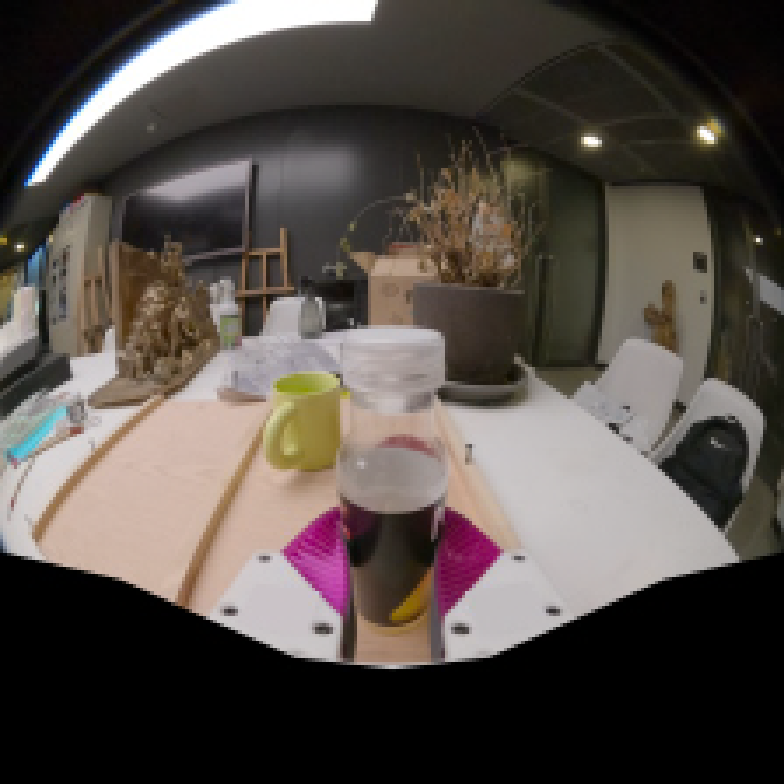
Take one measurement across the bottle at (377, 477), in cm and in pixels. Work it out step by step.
Real size ~ 4.0 cm
Edges: (337, 477), (446, 477)
Size in pixels = 446 - 337 = 109 px
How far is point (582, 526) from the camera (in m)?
0.245
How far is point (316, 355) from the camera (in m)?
0.752
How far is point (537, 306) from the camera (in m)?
3.047
